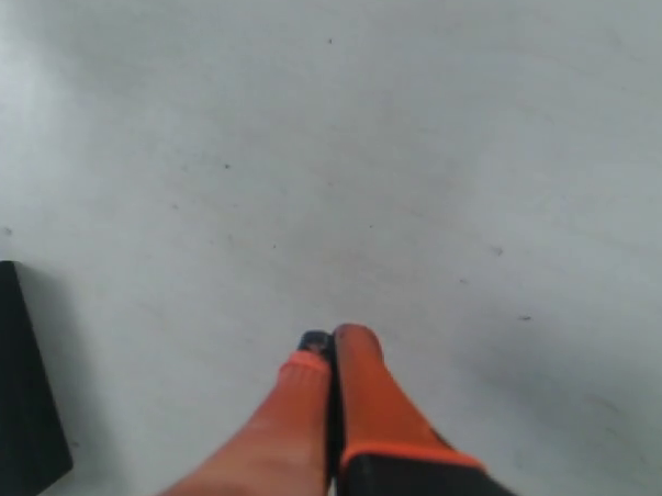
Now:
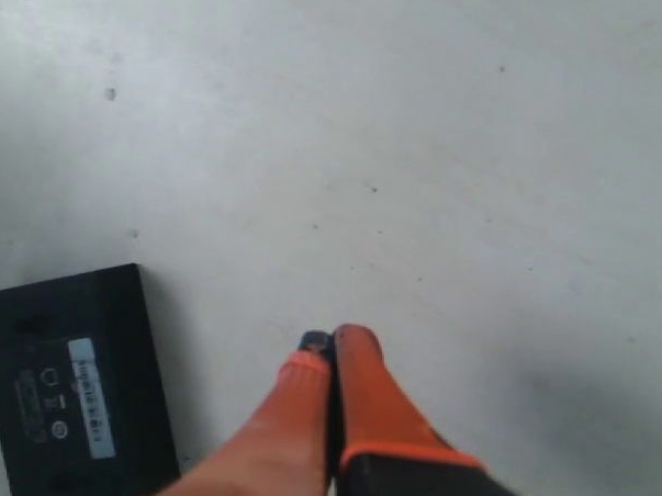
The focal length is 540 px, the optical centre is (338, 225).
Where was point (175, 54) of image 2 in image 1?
[33, 54]
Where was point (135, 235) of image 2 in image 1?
[9, 233]
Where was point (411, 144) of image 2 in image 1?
[258, 121]
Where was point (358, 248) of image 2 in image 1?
[219, 226]
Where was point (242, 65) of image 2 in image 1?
[95, 59]
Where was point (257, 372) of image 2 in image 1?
[136, 355]
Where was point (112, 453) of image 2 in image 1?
out of view
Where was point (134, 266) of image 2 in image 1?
[10, 263]
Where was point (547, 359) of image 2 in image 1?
[397, 313]
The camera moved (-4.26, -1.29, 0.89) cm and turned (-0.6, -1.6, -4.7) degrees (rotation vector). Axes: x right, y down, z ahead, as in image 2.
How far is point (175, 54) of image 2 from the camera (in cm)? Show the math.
Same point in image 1: (33, 54)
Lens distortion: small
With the camera's turn undone = (33, 54) rotated by (0.6, 1.6, 4.7) degrees = (67, 27)
Disparity in x = 67 - 175 = -108 px
Pixels from centre = 67 - 338 = -271 px
Depth = (focal length * move right - pixels from centre * move ahead) / disparity = (540 * (-4.26) - (-271) * 0.89) / (-108) = (-2300.4 - (-241.19)) / (-108) = -2059.21 / (-108) = 19.1 cm
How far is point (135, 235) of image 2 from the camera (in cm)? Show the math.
Same point in image 1: (9, 233)
Lens distortion: small
With the camera's turn undone = (9, 233) rotated by (0.6, 1.6, 4.7) degrees = (30, 201)
Disparity in x = 30 - 135 = -105 px
Pixels from centre = 30 - 338 = -308 px
Depth = (focal length * move right - pixels from centre * move ahead) / disparity = (540 * (-4.26) - (-308) * 0.89) / (-105) = (-2300.4 - (-274.12)) / (-105) = -2026.28 / (-105) = 19.3 cm
